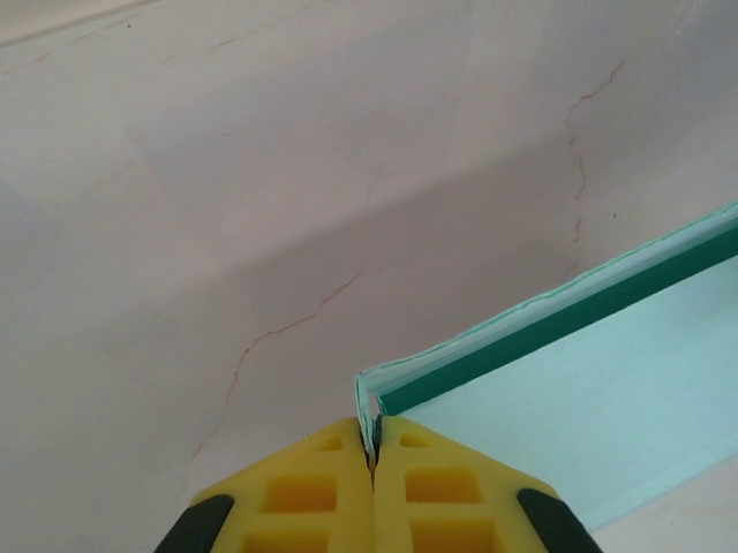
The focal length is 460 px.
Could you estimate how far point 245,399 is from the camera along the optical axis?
21.2 cm

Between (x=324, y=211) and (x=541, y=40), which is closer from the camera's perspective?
(x=324, y=211)

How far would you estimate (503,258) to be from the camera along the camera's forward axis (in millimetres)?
240

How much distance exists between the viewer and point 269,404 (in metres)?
0.210

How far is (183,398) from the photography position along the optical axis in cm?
21.3

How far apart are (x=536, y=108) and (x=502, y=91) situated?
0.025 meters

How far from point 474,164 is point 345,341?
13.1 cm

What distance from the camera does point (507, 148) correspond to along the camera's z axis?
27.2cm

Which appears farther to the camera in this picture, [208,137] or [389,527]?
[208,137]

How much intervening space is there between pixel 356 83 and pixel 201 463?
0.242 metres

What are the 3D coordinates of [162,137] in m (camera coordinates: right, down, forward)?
(-0.131, -0.087, 0.284)

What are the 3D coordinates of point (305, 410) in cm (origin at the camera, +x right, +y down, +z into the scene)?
(-3.0, 6.2, 20.9)

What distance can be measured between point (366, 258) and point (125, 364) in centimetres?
13.1

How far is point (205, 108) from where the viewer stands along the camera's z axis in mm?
293

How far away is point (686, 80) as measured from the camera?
291 millimetres

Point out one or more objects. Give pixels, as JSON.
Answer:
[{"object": "box", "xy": [577, 426]}]

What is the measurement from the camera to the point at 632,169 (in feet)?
0.860
